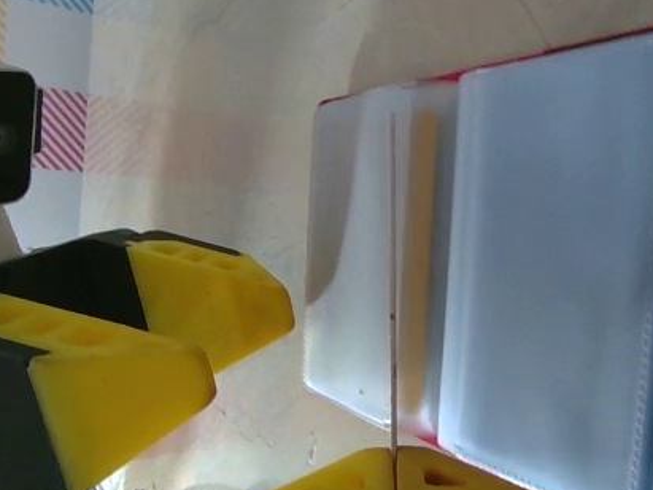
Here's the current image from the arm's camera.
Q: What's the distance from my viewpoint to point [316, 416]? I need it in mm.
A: About 235 mm.
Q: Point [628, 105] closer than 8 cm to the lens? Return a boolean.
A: False
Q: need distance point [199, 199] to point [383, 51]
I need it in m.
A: About 0.181 m.
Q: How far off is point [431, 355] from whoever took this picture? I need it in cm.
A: About 16.8 cm.
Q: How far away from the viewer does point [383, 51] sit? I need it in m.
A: About 0.207 m.
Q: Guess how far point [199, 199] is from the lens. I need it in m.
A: About 0.359 m.
